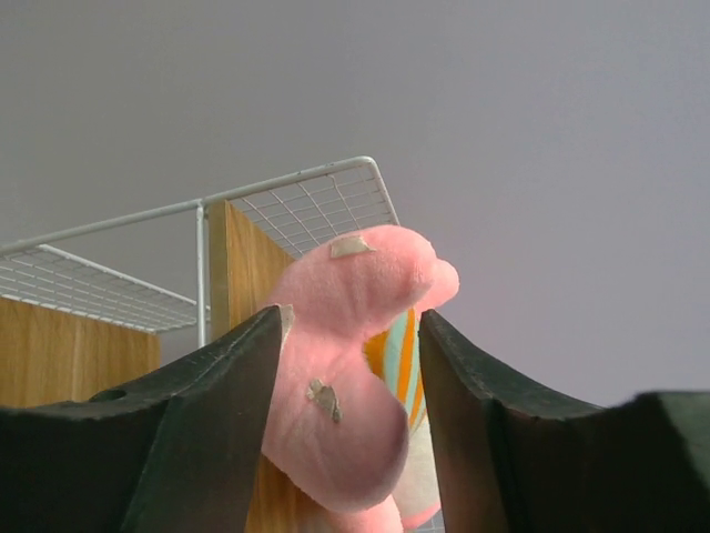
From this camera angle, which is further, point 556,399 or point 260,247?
point 260,247

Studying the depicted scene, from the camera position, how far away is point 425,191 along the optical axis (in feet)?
1.207

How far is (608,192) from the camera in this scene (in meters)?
0.347

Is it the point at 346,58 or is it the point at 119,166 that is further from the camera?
the point at 119,166

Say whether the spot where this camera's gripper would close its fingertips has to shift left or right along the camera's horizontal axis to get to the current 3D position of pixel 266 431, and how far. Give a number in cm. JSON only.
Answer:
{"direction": "left", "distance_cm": 2.6}

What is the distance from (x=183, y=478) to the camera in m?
0.073

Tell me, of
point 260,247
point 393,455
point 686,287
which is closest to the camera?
point 393,455

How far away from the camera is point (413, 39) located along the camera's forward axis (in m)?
0.353

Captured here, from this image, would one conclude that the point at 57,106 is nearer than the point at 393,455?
No

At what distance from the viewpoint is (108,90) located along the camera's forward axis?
15.62 inches

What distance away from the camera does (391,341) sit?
0.158 m

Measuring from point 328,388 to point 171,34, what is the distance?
0.376 meters

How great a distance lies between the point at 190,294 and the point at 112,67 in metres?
0.219

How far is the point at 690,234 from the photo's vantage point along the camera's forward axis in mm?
341

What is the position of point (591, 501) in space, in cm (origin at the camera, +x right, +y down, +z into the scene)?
(2.3, 2.4, 4.4)

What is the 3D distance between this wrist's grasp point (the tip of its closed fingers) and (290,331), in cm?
2.1

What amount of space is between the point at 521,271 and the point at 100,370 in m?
0.335

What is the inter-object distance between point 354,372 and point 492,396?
7.2 cm

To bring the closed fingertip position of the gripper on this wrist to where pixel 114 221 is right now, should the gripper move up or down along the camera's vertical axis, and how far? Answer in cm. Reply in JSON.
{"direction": "up", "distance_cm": 3.8}

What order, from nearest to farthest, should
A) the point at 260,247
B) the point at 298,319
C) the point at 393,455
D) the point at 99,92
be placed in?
the point at 393,455 < the point at 298,319 < the point at 260,247 < the point at 99,92

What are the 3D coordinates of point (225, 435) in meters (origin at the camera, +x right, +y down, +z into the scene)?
(-0.030, 0.037, 0.095)

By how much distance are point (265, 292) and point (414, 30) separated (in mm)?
264

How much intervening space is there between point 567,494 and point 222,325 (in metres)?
0.143

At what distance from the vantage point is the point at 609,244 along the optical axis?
13.83 inches

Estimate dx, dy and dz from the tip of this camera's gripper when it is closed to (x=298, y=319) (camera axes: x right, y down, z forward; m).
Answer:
(-0.017, 0.001, 0.004)

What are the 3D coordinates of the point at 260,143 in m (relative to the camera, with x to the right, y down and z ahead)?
(-0.091, -0.106, 0.383)

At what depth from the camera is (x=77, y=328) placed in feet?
0.989
